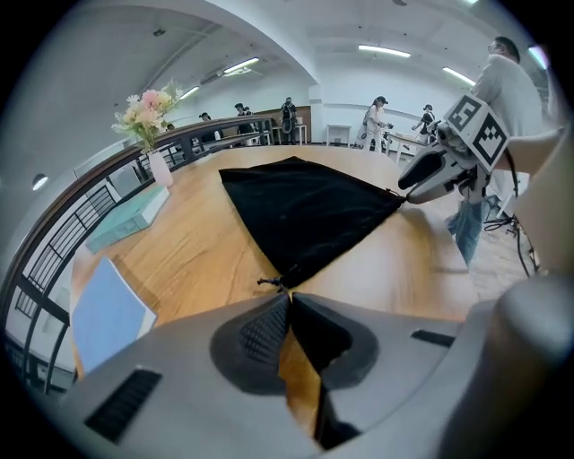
camera range to point column 280, row 190 = 24.2 cm.
point column 404, row 278 depth estimate = 10.7 cm.
measured depth of point column 265, row 135 = 162.2 cm.
depth gap point column 343, row 134 vs point column 404, row 252 = 370.5 cm.
depth to point column 356, row 127 = 357.1 cm.
point column 237, row 266 camera depth = 13.5 cm.
3D distance between point column 356, row 127 and point column 343, row 134 = 50.1 cm.
